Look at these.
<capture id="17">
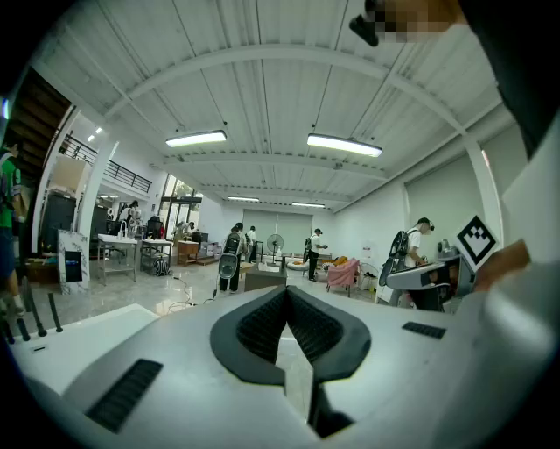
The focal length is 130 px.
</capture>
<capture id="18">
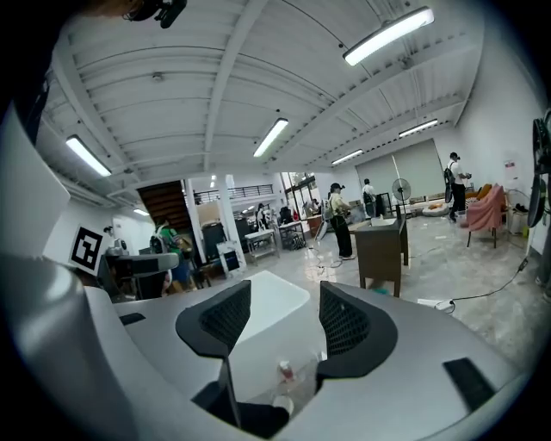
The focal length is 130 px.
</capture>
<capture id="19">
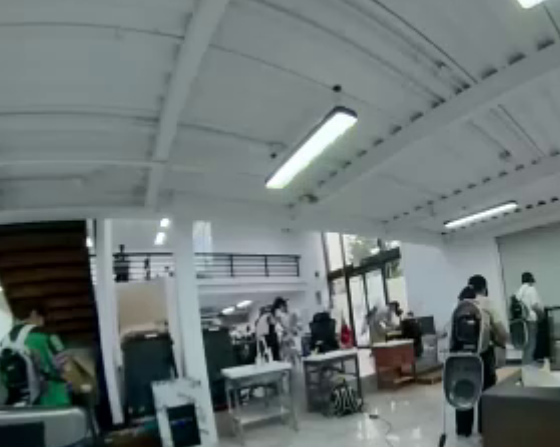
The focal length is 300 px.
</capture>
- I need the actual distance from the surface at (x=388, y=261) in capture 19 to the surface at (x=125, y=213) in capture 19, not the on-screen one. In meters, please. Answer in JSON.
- {"estimate_m": 4.23}
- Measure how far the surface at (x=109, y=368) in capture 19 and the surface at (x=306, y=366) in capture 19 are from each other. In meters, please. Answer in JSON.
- {"estimate_m": 2.38}
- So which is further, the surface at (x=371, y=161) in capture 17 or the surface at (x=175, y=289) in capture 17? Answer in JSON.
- {"estimate": "surface at (x=371, y=161) in capture 17"}
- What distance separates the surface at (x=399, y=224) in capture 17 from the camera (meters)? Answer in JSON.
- {"estimate_m": 2.40}
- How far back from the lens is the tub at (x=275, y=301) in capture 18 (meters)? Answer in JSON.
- {"estimate_m": 0.81}
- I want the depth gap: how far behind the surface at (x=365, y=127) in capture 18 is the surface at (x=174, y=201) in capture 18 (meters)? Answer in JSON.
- {"estimate_m": 0.66}
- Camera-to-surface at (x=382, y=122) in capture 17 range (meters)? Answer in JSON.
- {"estimate_m": 1.36}
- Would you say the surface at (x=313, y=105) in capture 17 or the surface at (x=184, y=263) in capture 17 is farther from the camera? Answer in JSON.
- {"estimate": "surface at (x=184, y=263) in capture 17"}
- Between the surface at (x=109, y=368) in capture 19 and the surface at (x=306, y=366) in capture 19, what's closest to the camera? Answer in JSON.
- {"estimate": "surface at (x=109, y=368) in capture 19"}
